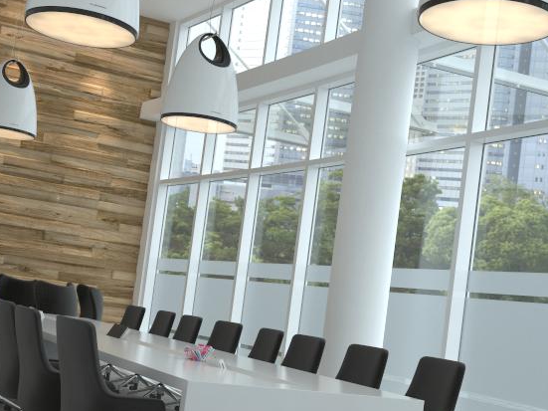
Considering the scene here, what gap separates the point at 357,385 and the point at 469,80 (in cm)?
504

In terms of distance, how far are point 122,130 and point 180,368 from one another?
11406 millimetres

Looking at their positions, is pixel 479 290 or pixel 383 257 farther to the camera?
pixel 383 257

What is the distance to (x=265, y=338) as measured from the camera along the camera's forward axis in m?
7.92

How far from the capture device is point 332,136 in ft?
39.0

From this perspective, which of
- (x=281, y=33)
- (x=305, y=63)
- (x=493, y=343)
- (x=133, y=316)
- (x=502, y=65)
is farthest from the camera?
(x=281, y=33)

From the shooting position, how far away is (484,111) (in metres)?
9.30

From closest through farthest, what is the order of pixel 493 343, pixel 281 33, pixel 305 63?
pixel 493 343, pixel 305 63, pixel 281 33

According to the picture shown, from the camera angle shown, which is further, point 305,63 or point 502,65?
point 305,63

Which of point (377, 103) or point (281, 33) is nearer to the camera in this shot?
point (377, 103)

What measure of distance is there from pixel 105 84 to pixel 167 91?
21.1ft

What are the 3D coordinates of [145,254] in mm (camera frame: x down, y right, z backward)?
(881, -2319, -15823)

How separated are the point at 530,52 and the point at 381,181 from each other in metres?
1.96

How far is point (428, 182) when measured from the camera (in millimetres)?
9968

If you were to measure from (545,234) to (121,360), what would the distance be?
4.62m

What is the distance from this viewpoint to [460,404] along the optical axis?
8858mm

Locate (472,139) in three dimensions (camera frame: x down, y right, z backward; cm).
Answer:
(-66, 203, -918)

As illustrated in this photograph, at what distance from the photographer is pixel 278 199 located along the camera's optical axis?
42.0 feet

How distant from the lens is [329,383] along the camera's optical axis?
17.7 ft

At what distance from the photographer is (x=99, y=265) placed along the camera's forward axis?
15.6 m

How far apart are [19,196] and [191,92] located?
6.61 meters

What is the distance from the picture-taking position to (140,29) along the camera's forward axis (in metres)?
16.3

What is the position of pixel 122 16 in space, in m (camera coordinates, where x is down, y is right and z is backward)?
(-1.40, -1.13, -6.61)
